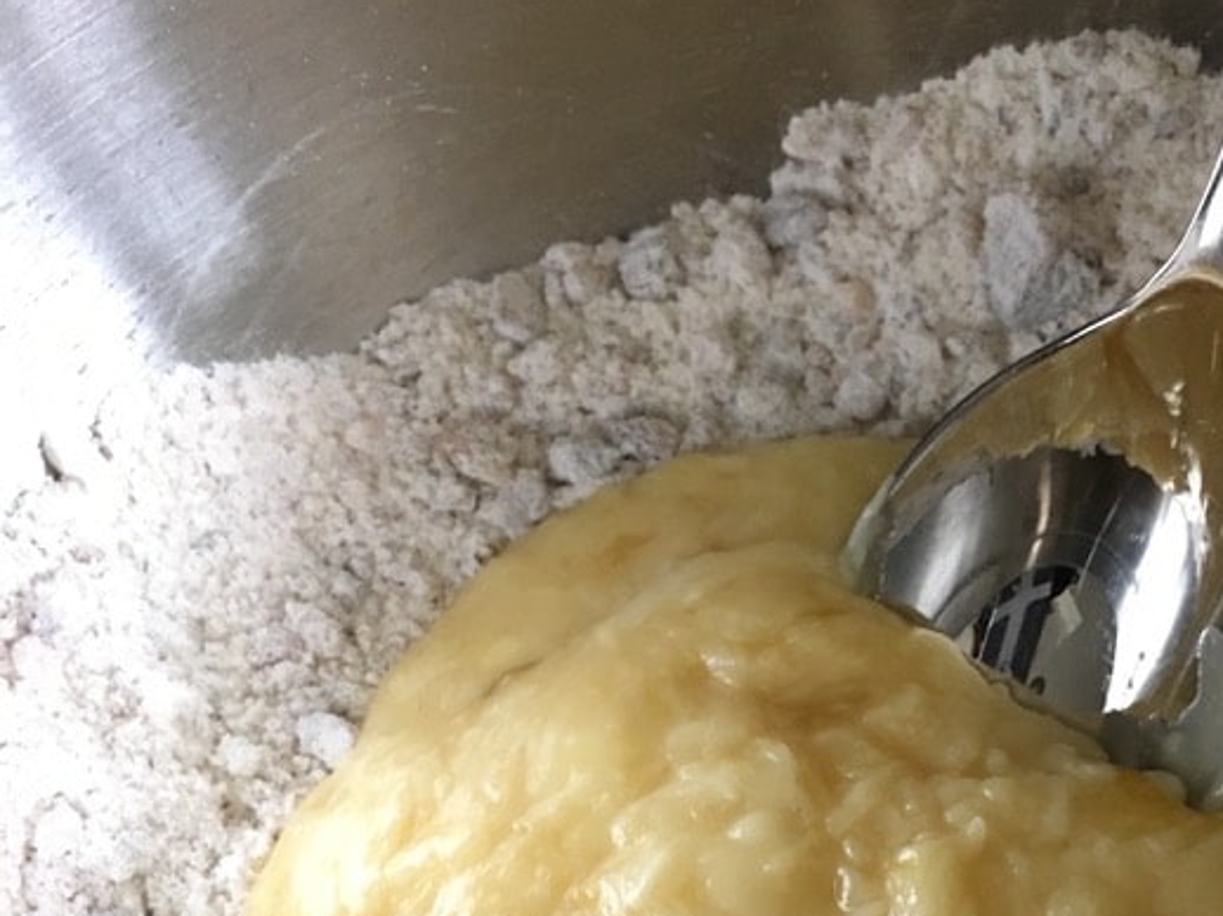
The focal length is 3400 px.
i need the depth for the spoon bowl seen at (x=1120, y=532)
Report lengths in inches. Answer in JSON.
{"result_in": 13.0}
